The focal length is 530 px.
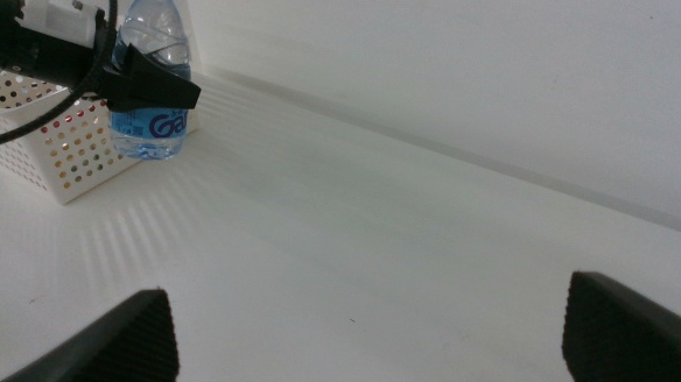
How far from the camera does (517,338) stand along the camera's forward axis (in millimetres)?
485

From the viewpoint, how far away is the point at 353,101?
0.820 meters

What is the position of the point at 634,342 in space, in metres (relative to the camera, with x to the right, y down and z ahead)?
(0.051, 0.026, 0.092)

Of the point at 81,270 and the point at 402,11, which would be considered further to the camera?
the point at 402,11

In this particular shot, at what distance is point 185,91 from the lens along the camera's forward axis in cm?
44.9

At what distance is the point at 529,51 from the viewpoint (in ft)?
2.021

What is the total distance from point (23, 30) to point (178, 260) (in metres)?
0.278

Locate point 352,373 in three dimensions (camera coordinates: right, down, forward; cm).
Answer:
(1.1, 15.7, 45.4)

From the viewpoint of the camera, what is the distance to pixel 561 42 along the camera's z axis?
589mm

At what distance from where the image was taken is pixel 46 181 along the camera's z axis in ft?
2.080

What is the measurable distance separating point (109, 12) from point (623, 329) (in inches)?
17.11

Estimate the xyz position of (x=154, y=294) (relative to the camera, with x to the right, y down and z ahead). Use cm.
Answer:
(-4.0, 2.2, 11.3)

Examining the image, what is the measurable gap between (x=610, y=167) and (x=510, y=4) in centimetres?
22.6

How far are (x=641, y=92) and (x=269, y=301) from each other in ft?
1.475

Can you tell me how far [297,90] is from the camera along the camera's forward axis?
877 mm

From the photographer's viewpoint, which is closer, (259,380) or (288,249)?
(259,380)

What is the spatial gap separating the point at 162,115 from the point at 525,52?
417 mm

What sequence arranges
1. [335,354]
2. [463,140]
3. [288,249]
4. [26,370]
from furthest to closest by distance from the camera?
[463,140] > [288,249] > [335,354] > [26,370]

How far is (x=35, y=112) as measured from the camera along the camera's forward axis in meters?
0.594

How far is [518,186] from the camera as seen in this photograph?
671 mm

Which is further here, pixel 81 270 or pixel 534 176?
pixel 534 176

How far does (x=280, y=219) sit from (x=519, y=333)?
11.41 inches

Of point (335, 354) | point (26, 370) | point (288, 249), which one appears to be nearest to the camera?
point (26, 370)
